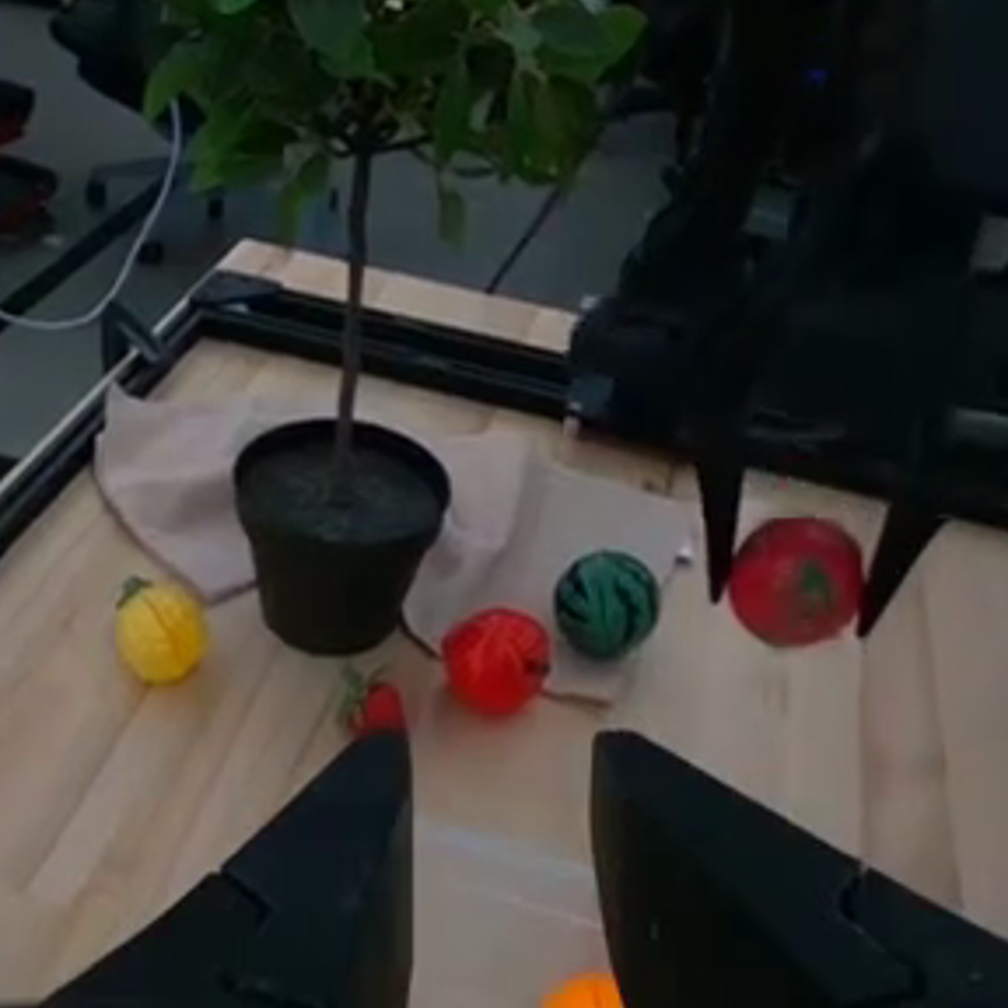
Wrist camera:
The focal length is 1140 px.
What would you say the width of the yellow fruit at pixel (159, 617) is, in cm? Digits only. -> 4.7
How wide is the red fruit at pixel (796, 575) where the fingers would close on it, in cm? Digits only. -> 4.5
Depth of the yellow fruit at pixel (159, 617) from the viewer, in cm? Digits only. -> 61.4
